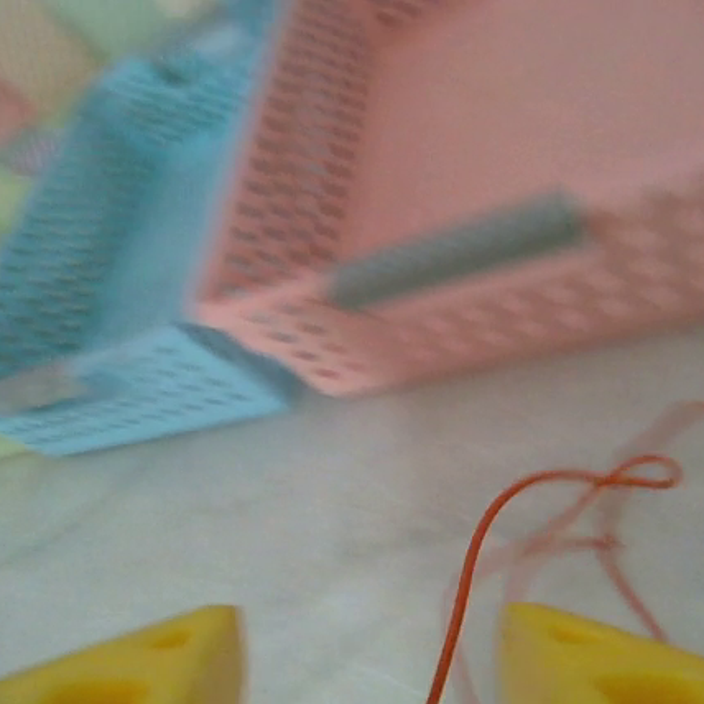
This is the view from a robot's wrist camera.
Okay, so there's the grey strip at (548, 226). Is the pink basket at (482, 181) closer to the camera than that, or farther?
farther
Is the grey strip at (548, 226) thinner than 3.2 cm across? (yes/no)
yes
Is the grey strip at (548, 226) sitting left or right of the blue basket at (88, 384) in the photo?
right
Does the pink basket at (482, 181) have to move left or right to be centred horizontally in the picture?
left
